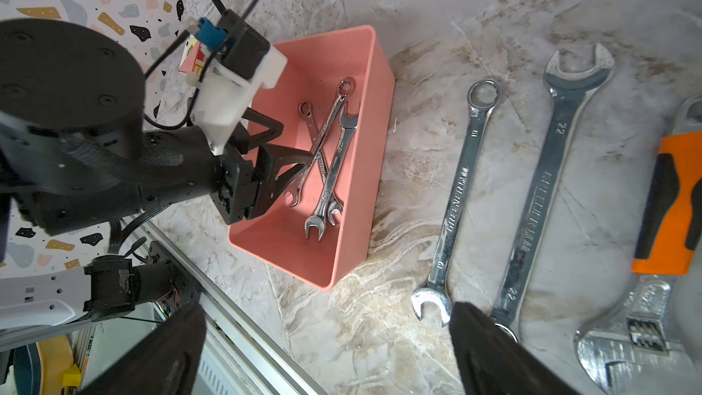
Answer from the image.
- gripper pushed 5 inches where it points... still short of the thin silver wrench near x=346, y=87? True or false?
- True
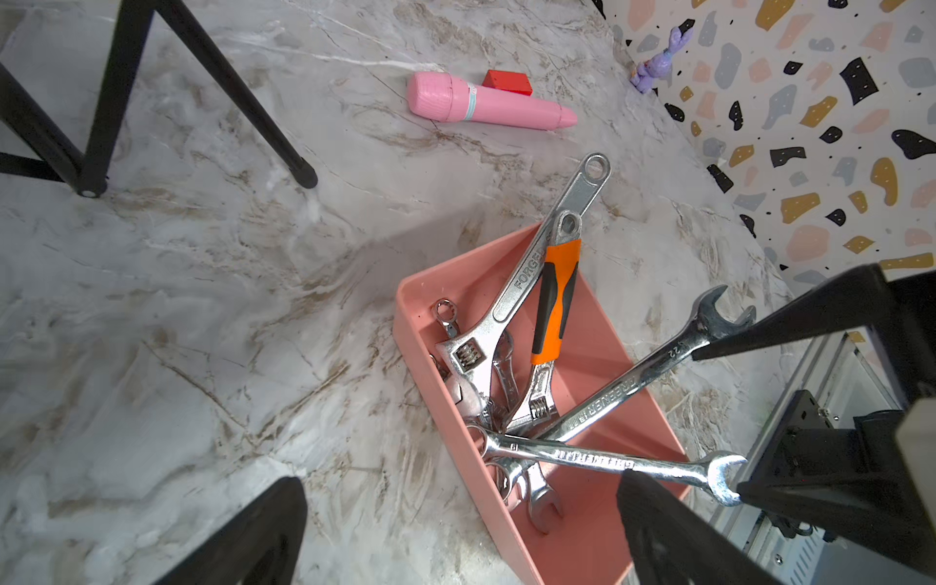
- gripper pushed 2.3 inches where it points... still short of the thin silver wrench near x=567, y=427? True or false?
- True
